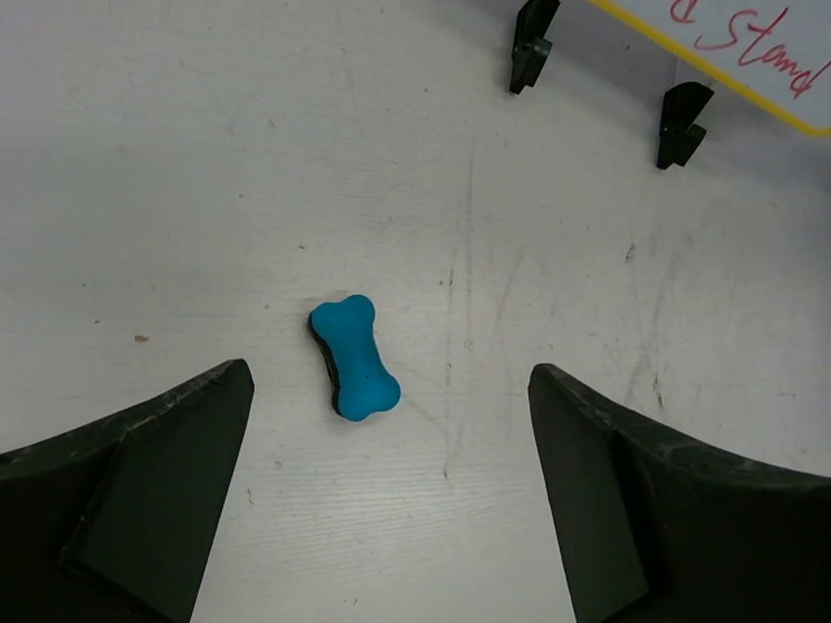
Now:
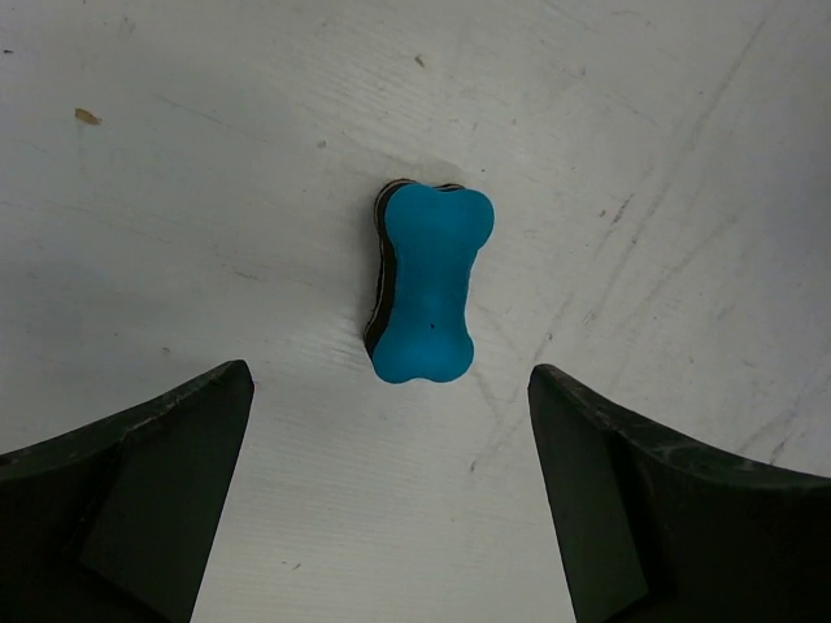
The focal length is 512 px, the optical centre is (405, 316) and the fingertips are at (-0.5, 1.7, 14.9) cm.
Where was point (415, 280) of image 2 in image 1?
[344, 355]
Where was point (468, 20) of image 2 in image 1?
[318, 219]
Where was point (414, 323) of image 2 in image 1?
[355, 380]
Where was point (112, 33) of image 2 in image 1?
[145, 293]
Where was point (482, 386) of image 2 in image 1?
[422, 412]
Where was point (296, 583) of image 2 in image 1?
[360, 616]
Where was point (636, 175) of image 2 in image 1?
[449, 256]
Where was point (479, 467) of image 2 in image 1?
[450, 472]
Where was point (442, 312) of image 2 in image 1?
[368, 367]
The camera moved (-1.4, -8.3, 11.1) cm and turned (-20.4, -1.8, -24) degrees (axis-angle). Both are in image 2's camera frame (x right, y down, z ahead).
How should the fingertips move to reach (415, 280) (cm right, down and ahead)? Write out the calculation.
Match in image 1: (344, 355)
Lens distortion: small
With the camera's turn undone = (344, 355) rotated by (20.4, 1.8, 24) degrees = (386, 148)
Disparity in y = 148 − 280 = -132 px
Pixels from centre = 148 − 316 = -168 px
Depth = (focal length × move down − pixels from centre × move ahead) / disparity = (512 × (-8.3) − (-168) × 11.1) / (-132) = (-4249.6 − (-1864.8)) / (-132) = -2384.8 / (-132) = 18.1 cm
Right of the camera = (x − centre x) × depth / focal length = (415 − 405) × 18.1 / 512 = 0.4 cm
Down from the camera = (y − centre y) × depth / focal length = (280 − 316) × 18.1 / 512 = -1.3 cm
Offset = (right, down, depth) − fingertips = (0.4, -1.3, 18.1) − (-0.5, 1.7, 14.9) = (0.9, -3.0, 3.2) cm
Would the fingertips close on that exact spot? no
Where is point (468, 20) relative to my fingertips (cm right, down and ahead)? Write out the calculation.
Match in image 1: (318, 219)
Lens distortion: small
With the camera's turn undone = (318, 219) rotated by (20.4, 1.8, 24) degrees = (418, -17)
Disparity in x = 418 − 468 = -50 px
Pixels from centre = 418 − 405 = 13 px
Depth = (focal length × move right − pixels from centre × move ahead) / disparity = (512 × (-1.4) − 13 × 11.1) / (-50) = (-716.8 − 144.3) / (-50) = -861.1 / (-50) = 17.2 cm
Right of the camera ≈ 2.1 cm
Down from the camera ≈ -10.1 cm
Offset = (right, down, depth) − fingertips = (2.1, -10.1, 17.2) − (-0.5, 1.7, 14.9) = (2.6, -11.8, 2.3) cm
Would the fingertips close on that exact spot? no
